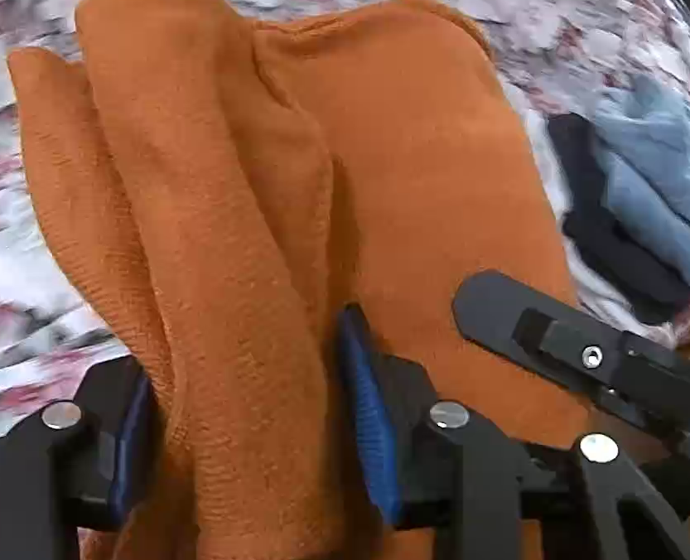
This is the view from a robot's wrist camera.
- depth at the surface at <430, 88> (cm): 15
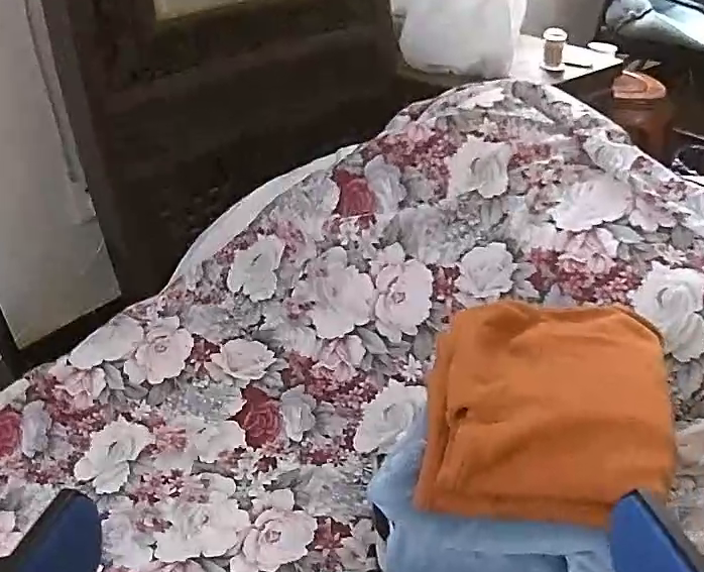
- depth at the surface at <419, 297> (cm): 71
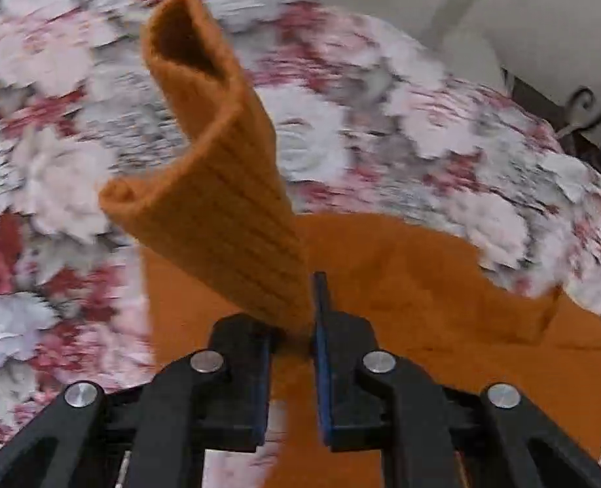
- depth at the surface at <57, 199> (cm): 21
